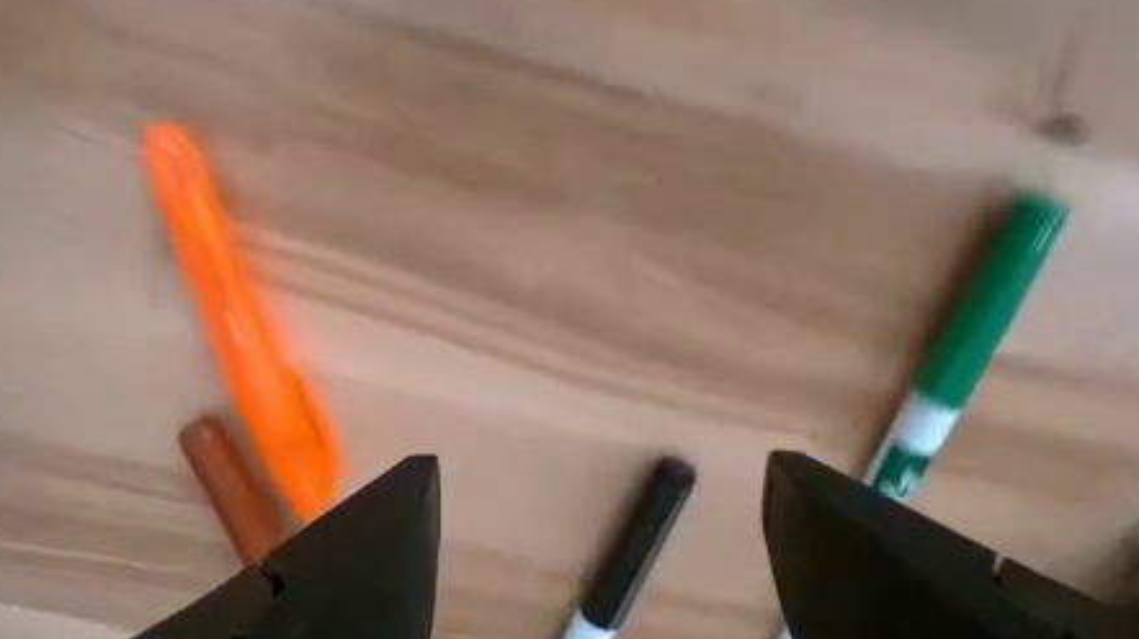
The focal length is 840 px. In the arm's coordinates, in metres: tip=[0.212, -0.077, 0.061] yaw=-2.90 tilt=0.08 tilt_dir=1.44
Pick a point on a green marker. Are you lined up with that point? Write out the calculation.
Green marker: pixel (990, 302)
Where the gripper would land: (596, 285)
Offset right in the image ≈ 0.081 m
Offset up in the image ≈ -0.001 m
Image right, in the arm's axes = (cos(yaw), sin(yaw)) = (cos(-2.90), sin(-2.90)) = (-0.971, -0.239)
Image up, in the arm's axes = (-sin(yaw), cos(yaw)) = (0.239, -0.971)
Move = offset right × image right + offset up × image up = 0.081 × (-0.971, -0.239) + (-0.001) × (0.239, -0.971) = (-0.079, -0.018) m
New position = tip + move = (0.212, -0.077) + (-0.079, -0.018) = (0.133, -0.095) m
Length of the move = √((-0.079)² + (-0.018)²) = 0.081 m
Lined up (within 0.02 m)? 0.081 ≥ 0.02, so no
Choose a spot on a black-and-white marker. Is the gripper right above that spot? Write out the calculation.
Black-and-white marker: pixel (617, 578)
Where the gripper would land: (596, 285)
Offset right in the image ≈ 0.008 m
Offset up in the image ≈ -0.074 m
Image right, in the arm's axes = (cos(yaw), sin(yaw)) = (cos(-2.90), sin(-2.90)) = (-0.971, -0.239)
Image up, in the arm's axes = (-sin(yaw), cos(yaw)) = (0.239, -0.971)
Move = offset right × image right + offset up × image up = 0.008 × (-0.971, -0.239) + (-0.074) × (0.239, -0.971) = (-0.025, 0.070) m
New position = tip + move = (0.212, -0.077) + (-0.025, 0.070) = (0.187, -0.007) m
Length of the move = √((-0.025)² + 0.070²) = 0.074 m
Lined up (within 0.02 m)? 0.074 ≥ 0.02, so no
